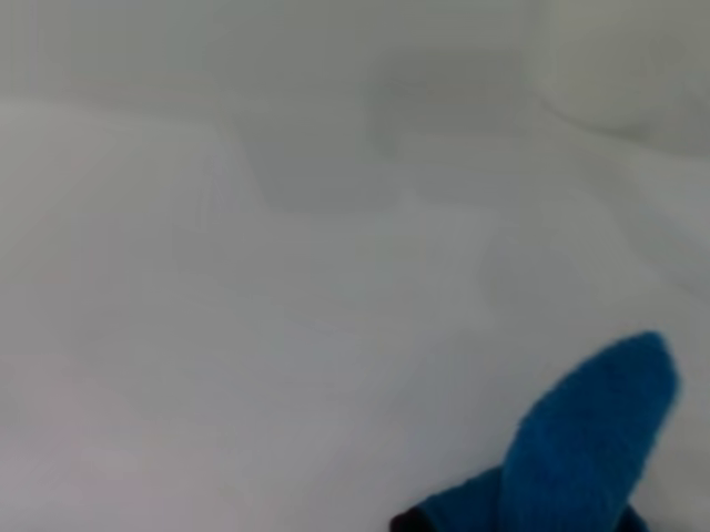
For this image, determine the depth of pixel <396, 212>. 24.7 cm
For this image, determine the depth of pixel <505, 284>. 24.6 cm
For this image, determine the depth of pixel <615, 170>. 27.1 cm
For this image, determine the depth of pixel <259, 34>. 24.6 cm
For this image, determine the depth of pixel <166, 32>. 24.1 cm
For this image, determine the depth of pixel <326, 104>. 25.4 cm
